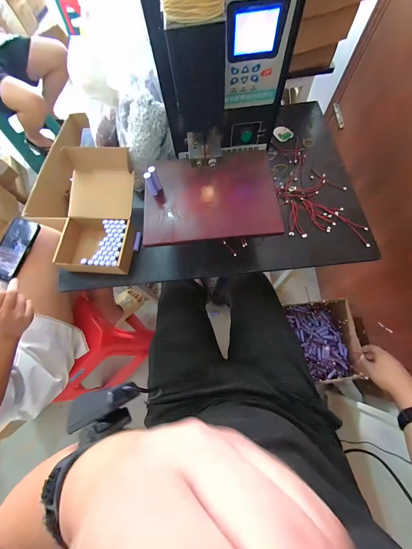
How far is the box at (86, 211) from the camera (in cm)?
51.8
